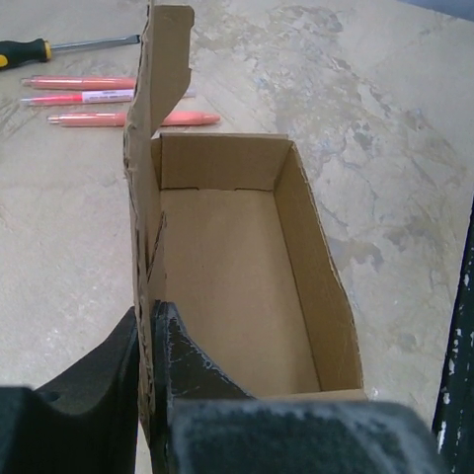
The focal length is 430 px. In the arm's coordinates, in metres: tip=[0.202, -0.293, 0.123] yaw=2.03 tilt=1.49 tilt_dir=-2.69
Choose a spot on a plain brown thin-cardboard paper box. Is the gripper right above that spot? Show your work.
Plain brown thin-cardboard paper box: at (232, 259)
Going straight down, the gripper lands at: (160, 403)
Offset right in the image: about 0.047 m
Offset up in the image: about 0.092 m
Image right, in the arm's axes = (cos(yaw), sin(yaw)) = (cos(2.03), sin(2.03)) = (-0.443, 0.896)
Image up, in the arm's axes = (-sin(yaw), cos(yaw)) = (-0.896, -0.443)
Move = offset right * image right + offset up * image up = 0.047 * (-0.443, 0.896) + 0.092 * (-0.896, -0.443) = (-0.103, 0.001) m
New position = tip + move = (0.202, -0.293) + (-0.103, 0.001) = (0.099, -0.292) m
Distance to move = sqrt((-0.103)^2 + 0.001^2) = 0.103 m
Lined up (within 0.02 m)? 0.103 >= 0.02, so no
